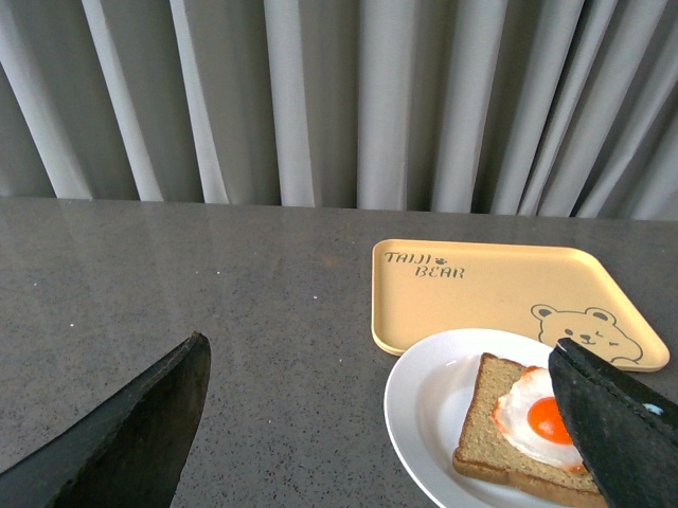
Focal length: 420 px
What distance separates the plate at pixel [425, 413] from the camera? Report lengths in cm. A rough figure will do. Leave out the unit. 36
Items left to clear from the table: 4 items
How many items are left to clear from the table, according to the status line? There are 4 items left to clear.
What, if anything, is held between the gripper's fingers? The gripper isn't holding anything.
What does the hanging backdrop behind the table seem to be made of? It seems to be made of fabric, hanging in folds like a curtain.
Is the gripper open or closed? Wide open
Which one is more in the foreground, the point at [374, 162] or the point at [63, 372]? point at [63, 372]
